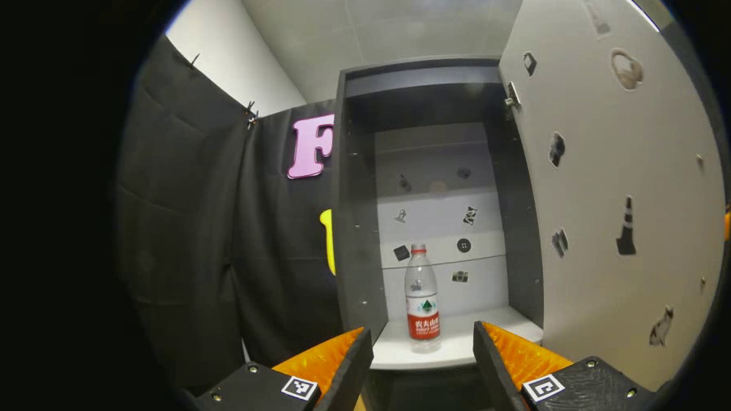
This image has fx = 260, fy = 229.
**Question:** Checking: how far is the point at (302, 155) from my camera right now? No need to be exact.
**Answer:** 122 cm

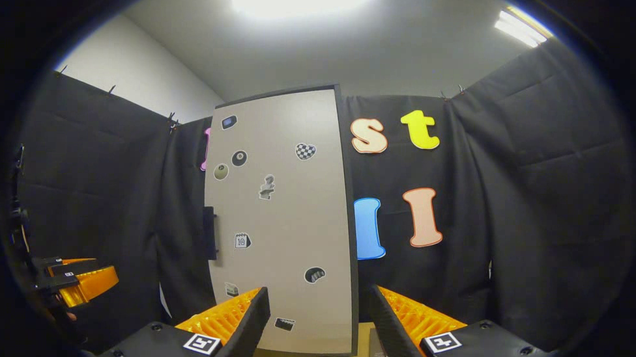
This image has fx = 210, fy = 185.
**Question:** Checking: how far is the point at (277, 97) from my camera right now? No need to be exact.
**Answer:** 56 cm

